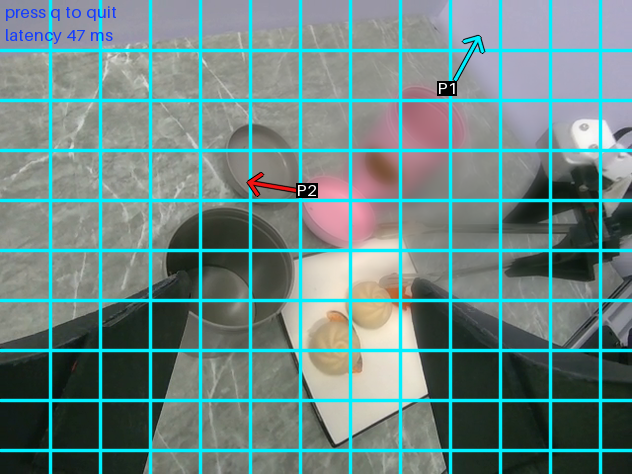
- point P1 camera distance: 848 mm
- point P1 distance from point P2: 669 mm
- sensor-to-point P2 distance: 523 mm
